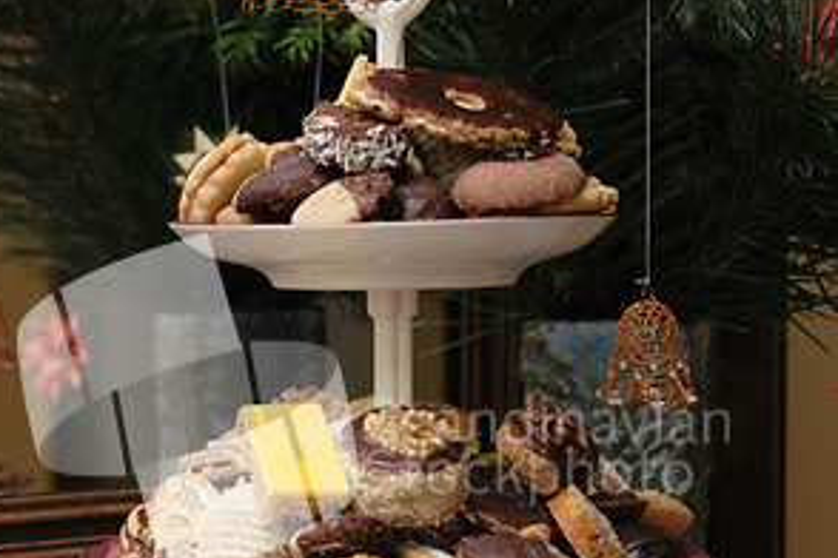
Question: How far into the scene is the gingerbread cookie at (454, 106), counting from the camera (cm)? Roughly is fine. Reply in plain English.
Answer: The distance from the camera to the gingerbread cookie at (454, 106) is 90 cm.

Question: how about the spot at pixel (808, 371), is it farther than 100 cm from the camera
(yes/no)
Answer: Yes

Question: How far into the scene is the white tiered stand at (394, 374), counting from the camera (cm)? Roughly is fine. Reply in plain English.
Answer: The white tiered stand at (394, 374) sits 96 cm from the camera.

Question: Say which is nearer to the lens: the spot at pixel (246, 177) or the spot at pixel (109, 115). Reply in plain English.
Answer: Of the spot at pixel (246, 177) and the spot at pixel (109, 115), the lower depth value goes to the spot at pixel (246, 177).

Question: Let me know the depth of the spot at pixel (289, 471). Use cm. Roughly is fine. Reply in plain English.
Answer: The camera sees the spot at pixel (289, 471) at a depth of 90 cm.

